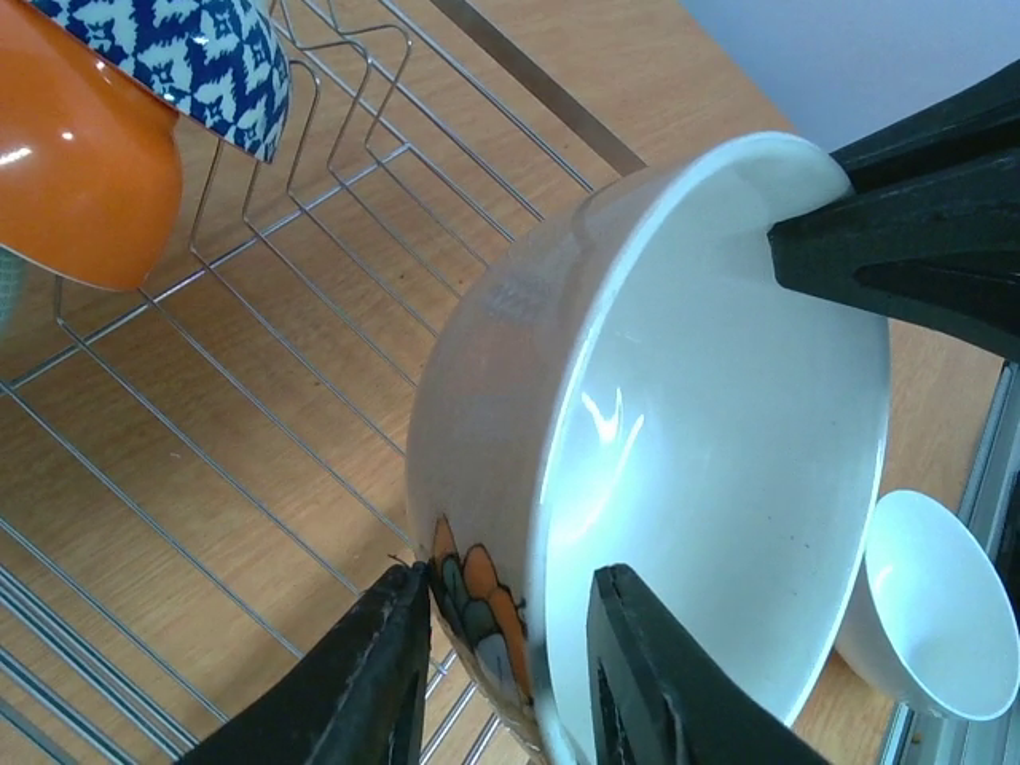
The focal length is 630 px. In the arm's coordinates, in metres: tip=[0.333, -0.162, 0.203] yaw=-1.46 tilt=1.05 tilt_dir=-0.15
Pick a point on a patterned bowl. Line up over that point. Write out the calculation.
Patterned bowl: at (211, 56)
Spot straight below the gripper: (308, 688)
Gap right in the image: about -0.082 m
Gap up in the image: about 0.173 m
Image right, in the arm's axes = (cos(yaw), sin(yaw)) = (cos(-1.46), sin(-1.46)) = (0.111, -0.994)
Image up, in the arm's axes = (-sin(yaw), cos(yaw)) = (0.994, 0.111)
Move = gap right * image right + gap up * image up = -0.082 * (0.111, -0.994) + 0.173 * (0.994, 0.111) = (0.163, 0.101) m
Goal = tip + move = (0.333, -0.162) + (0.163, 0.101) = (0.496, -0.061) m
Distance to move = sqrt(0.163^2 + 0.101^2) = 0.192 m
Lined up before the move (within 0.02 m)? 0.192 >= 0.02, so no
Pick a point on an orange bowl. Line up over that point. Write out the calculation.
Orange bowl: at (90, 160)
Spot straight below the gripper: (308, 688)
Gap right in the image: about -0.105 m
Gap up in the image: about 0.130 m
Image right, in the arm's axes = (cos(yaw), sin(yaw)) = (cos(-1.46), sin(-1.46)) = (0.111, -0.994)
Image up, in the arm's axes = (-sin(yaw), cos(yaw)) = (0.994, 0.111)
Move = gap right * image right + gap up * image up = -0.105 * (0.111, -0.994) + 0.130 * (0.994, 0.111) = (0.118, 0.119) m
Goal = tip + move = (0.333, -0.162) + (0.118, 0.119) = (0.451, -0.043) m
Distance to move = sqrt(0.118^2 + 0.119^2) = 0.168 m
Lined up before the move (within 0.02 m)? 0.168 >= 0.02, so no
